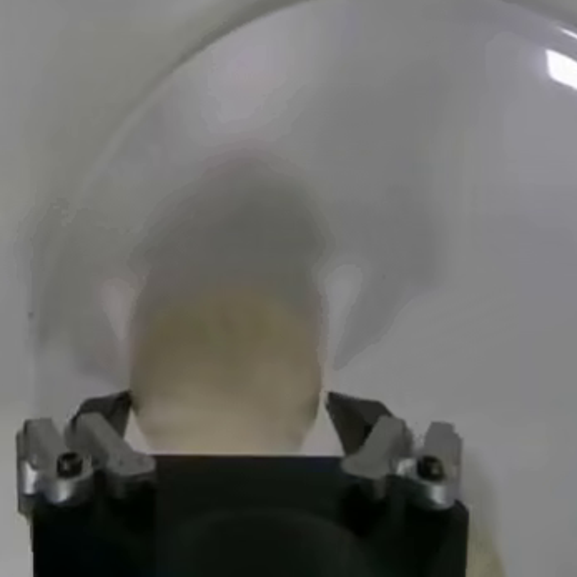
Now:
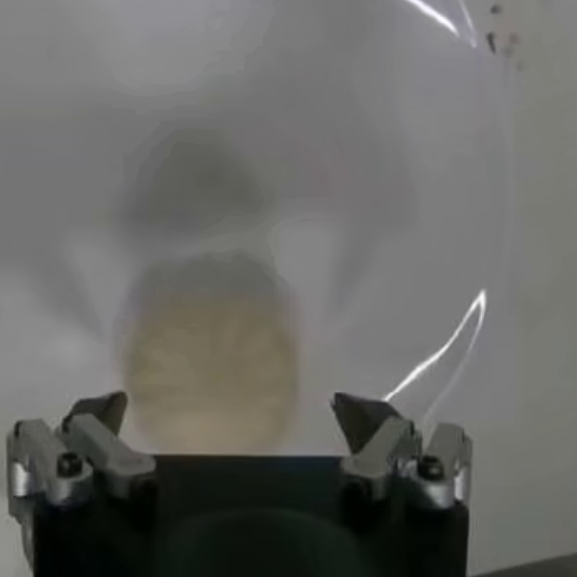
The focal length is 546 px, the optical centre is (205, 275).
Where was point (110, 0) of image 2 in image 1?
[347, 165]
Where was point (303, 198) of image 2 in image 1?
[518, 388]
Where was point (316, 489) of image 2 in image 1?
on the gripper
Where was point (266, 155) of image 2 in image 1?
[486, 339]
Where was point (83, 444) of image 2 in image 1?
on the gripper
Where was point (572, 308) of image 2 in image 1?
out of view
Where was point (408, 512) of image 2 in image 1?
on the gripper
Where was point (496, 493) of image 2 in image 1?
out of view
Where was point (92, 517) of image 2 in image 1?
on the gripper
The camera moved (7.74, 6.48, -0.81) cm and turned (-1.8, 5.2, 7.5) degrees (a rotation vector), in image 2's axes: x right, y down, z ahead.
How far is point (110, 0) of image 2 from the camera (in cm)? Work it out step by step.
Same point in image 1: (347, 165)
Lens distortion: small
Without the rotation = (347, 165) rotated by (1.8, -5.2, -7.5) degrees = (280, 135)
Shift in x = 280 - 110 = 170 px
Pixels from centre = 280 - 205 = 75 px
Depth = (focal length × move right - pixels from centre × move ahead) / shift = (546 × 7.74 - 75 × (-0.81)) / 170 = (4226.04 - (-60.75)) / 170 = 4286.79 / 170 = 25.2 cm
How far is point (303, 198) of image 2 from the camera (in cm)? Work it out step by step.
Same point in image 1: (518, 388)
Lens distortion: small
Without the rotation = (518, 388) rotated by (1.8, -5.2, -7.5) degrees = (464, 329)
Shift in x = 464 - 303 = 161 px
Pixels from centre = 464 - 205 = 259 px
Depth = (focal length × move right - pixels from centre × move ahead) / shift = (546 × 7.74 - 259 × (-0.81)) / 161 = (4226.04 - (-209.79)) / 161 = 4435.83 / 161 = 27.6 cm
